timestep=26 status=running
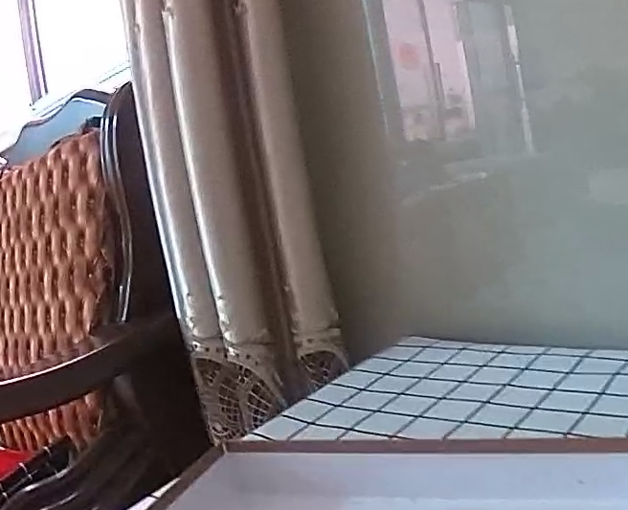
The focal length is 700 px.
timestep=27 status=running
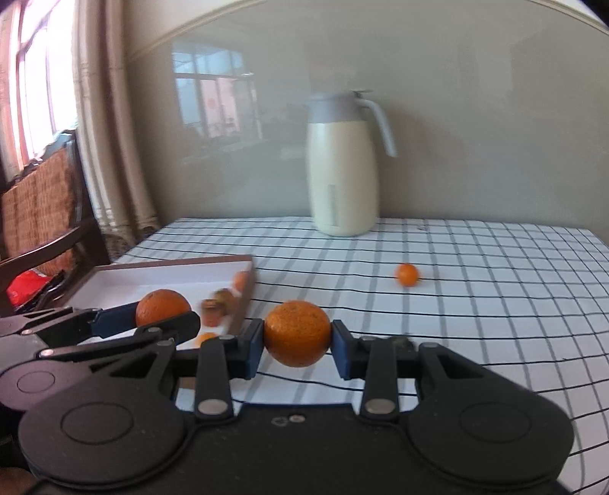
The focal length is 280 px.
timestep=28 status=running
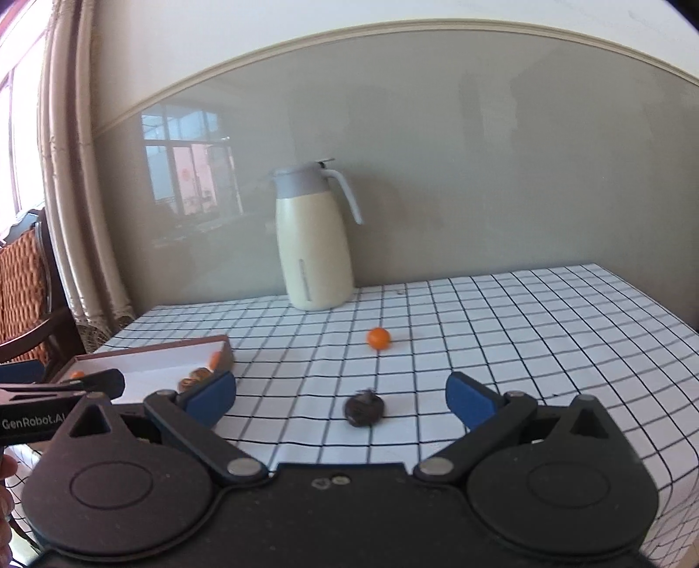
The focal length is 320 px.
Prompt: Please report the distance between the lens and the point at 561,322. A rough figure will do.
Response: 16 inches

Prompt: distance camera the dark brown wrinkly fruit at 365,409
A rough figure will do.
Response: 12 inches

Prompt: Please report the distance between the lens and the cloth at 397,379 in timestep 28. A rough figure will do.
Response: 15 inches

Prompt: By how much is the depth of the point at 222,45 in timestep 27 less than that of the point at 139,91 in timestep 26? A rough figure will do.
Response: 14 inches

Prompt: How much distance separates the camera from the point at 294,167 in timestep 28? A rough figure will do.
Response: 21 inches

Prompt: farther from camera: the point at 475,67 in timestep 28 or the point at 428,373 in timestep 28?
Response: the point at 475,67 in timestep 28

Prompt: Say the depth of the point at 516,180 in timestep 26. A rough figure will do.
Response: 28 inches

